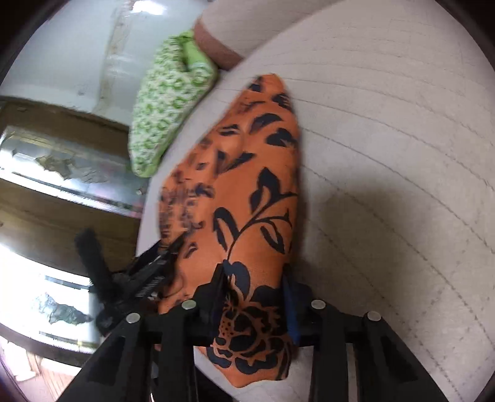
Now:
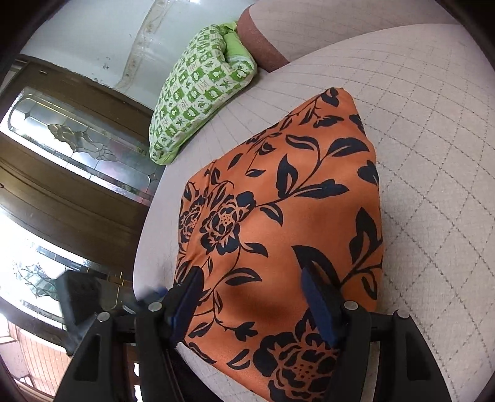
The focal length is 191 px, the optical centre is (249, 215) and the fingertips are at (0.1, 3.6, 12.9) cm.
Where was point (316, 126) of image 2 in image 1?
[243, 113]
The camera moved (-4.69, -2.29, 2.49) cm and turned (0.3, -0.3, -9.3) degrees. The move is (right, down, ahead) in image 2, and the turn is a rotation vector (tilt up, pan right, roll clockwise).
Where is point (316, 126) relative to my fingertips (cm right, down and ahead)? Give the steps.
In image 1: (243, 113)
Lens distortion: too large to triangulate
Depth by eye ≈ 14.2 cm
Right of the camera ≈ 5.7 cm
Down from the camera ≈ -7.6 cm
Offset = (right, down, depth) − fingertips = (5.7, -7.6, 14.2) − (0.1, 3.6, 12.9) = (5.6, -11.2, 1.3) cm
Between the fingers? no
